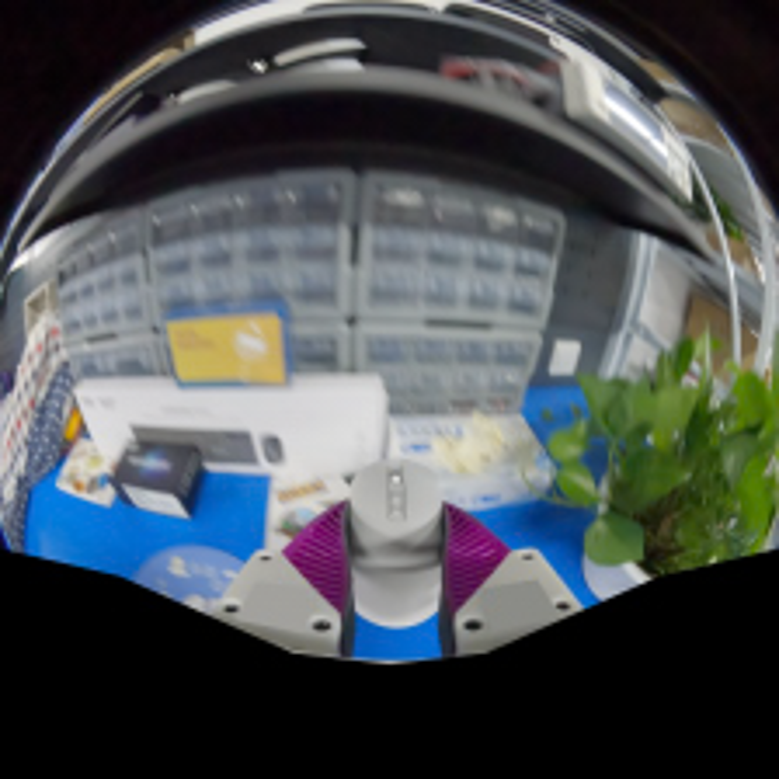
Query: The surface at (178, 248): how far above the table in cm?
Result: 30.7
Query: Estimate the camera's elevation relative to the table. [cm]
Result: 32.2
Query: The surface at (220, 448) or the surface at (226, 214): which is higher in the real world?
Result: surface at (226, 214)
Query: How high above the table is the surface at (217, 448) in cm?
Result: 4.7
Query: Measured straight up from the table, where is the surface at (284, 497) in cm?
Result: 0.0
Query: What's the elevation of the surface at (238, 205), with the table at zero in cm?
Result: 34.8
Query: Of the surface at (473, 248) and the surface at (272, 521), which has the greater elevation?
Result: surface at (473, 248)
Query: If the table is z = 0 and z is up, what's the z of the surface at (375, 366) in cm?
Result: 13.4
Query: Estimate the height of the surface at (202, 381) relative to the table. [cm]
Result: 15.1
